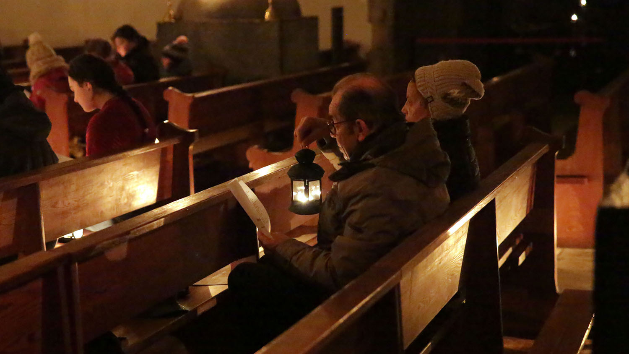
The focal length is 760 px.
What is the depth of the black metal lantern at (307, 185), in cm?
273.6
